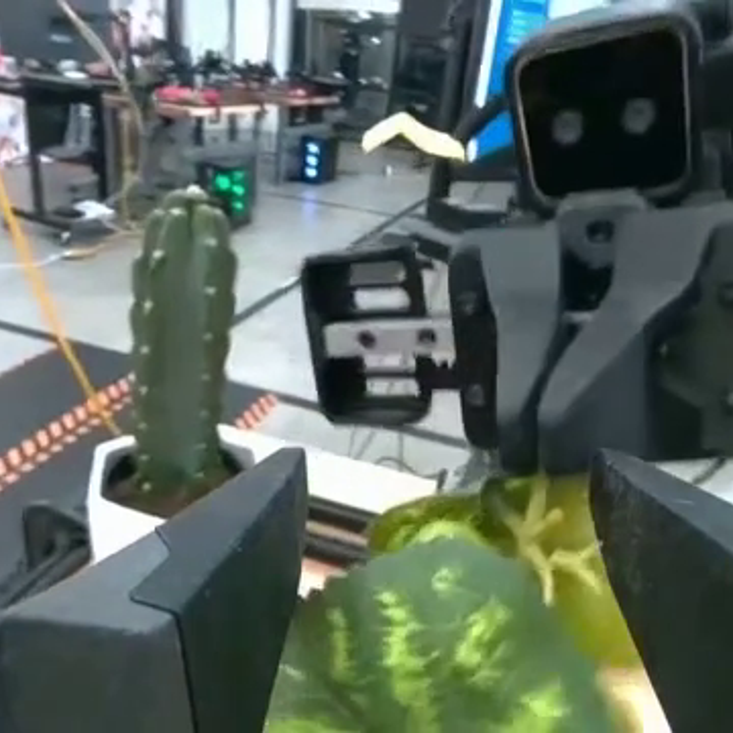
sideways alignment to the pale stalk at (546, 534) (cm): right 1.7
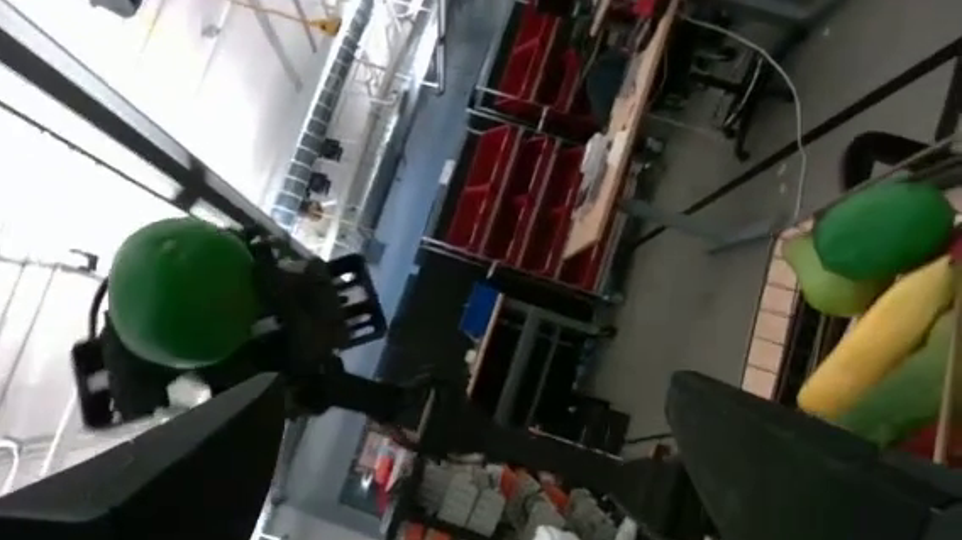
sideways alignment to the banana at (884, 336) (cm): right 29.7
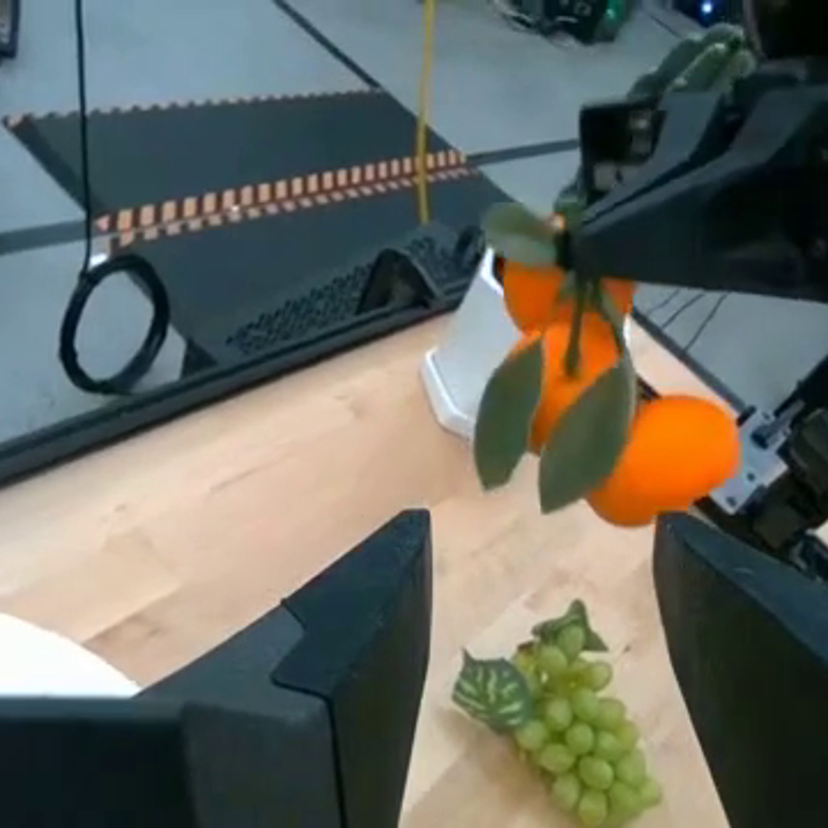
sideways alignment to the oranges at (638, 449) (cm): right 3.3
